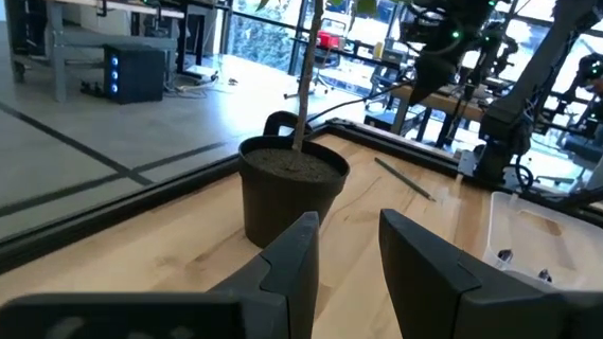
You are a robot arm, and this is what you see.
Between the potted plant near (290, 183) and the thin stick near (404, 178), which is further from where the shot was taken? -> the thin stick
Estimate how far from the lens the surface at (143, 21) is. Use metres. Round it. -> ~3.51 m
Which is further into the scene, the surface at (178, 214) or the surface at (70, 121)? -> the surface at (70, 121)
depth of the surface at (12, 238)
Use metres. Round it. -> ~0.30 m
